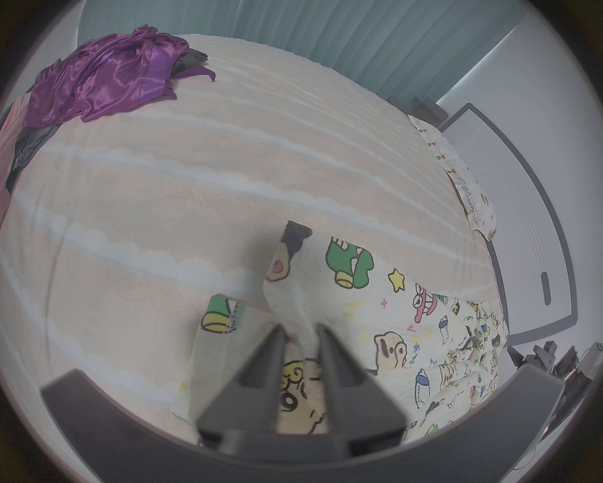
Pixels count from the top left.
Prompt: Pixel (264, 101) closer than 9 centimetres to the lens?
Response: no

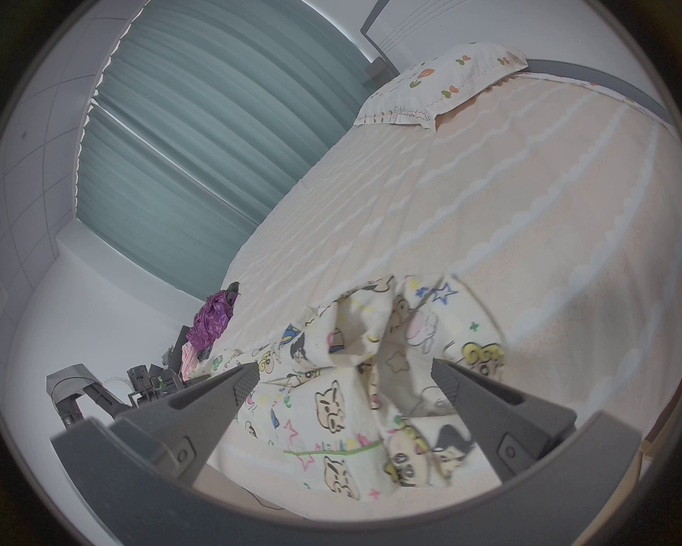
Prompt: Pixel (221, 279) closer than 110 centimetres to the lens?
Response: no

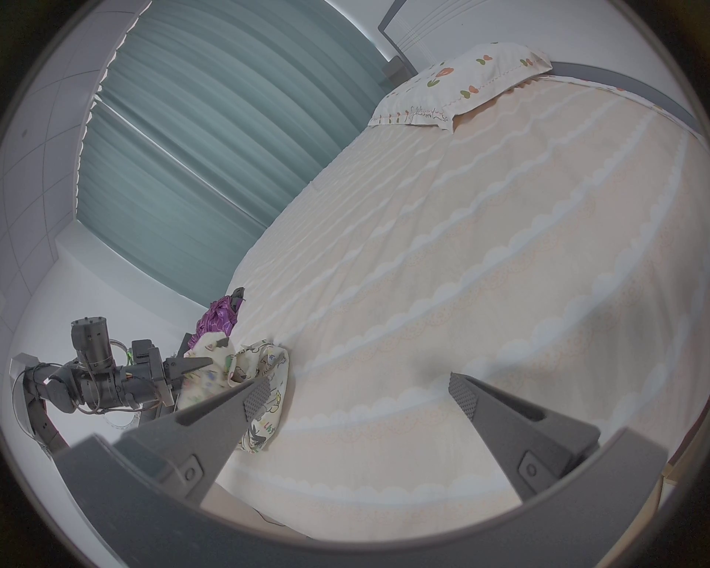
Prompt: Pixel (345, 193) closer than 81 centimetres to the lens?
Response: yes

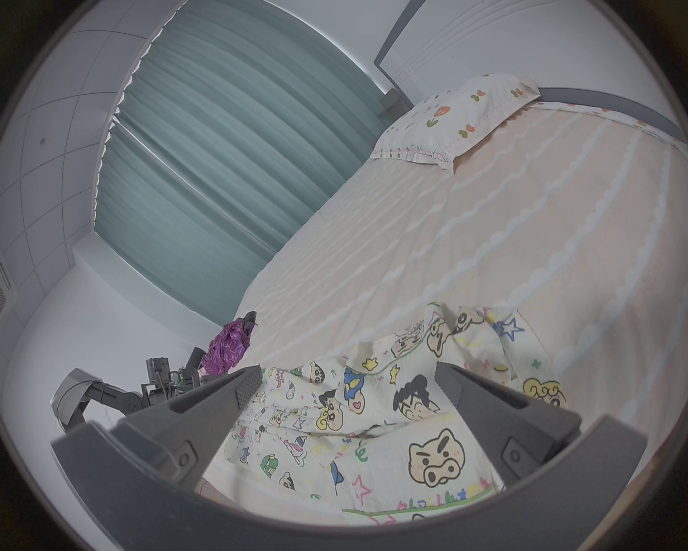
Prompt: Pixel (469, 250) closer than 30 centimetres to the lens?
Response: yes

